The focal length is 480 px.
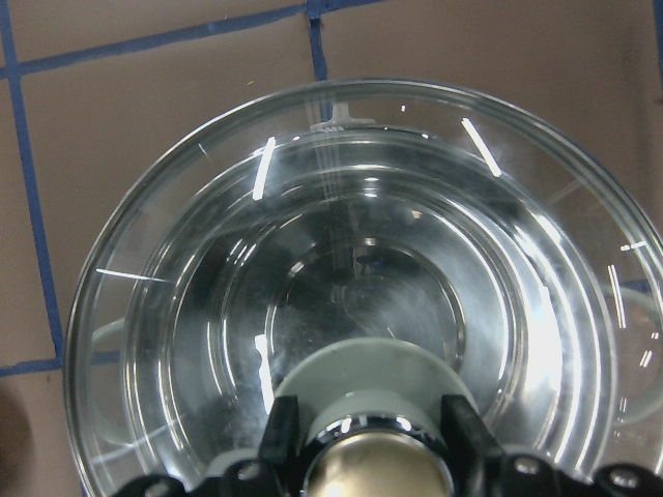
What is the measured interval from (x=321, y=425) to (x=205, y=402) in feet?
0.49

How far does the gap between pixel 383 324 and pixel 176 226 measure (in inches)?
5.51

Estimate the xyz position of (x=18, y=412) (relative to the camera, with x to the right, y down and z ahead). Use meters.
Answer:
(-0.265, 0.139, 0.394)

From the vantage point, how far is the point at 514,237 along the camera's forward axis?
25.1 centimetres

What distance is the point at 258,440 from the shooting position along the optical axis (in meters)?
0.25

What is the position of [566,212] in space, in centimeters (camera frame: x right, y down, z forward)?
(10.7, -1.5, 22.3)

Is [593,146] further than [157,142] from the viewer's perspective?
No

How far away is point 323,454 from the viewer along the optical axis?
0.13 m

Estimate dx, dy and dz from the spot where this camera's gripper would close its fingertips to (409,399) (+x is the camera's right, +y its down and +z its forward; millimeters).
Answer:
(13, -8, 1)

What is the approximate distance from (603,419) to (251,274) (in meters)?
0.20

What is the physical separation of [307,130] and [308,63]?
151 mm

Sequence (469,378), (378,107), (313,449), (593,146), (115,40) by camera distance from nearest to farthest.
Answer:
(313,449) < (378,107) < (469,378) < (593,146) < (115,40)

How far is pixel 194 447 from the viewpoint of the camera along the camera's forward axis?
253mm

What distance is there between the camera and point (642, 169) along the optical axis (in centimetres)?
33.9

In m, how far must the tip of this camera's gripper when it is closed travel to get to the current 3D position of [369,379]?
0.01

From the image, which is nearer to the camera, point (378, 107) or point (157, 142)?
point (378, 107)

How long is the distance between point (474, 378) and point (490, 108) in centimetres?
16.9

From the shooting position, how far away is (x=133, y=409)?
9.29 inches

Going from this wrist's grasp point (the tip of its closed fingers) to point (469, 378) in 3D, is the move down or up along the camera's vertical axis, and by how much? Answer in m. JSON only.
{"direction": "down", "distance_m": 0.024}

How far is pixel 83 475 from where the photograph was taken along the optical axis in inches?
8.16

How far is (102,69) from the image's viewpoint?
372mm

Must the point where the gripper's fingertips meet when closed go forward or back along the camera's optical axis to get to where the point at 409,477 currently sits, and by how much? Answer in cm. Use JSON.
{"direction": "back", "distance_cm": 3.6}

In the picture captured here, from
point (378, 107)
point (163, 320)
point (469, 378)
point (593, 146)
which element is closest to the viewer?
point (378, 107)

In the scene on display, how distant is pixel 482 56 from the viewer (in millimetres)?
345

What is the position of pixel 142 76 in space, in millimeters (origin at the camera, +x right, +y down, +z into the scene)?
(-151, -131, 369)

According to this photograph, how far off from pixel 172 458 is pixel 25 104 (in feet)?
1.01

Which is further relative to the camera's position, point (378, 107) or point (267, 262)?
point (267, 262)
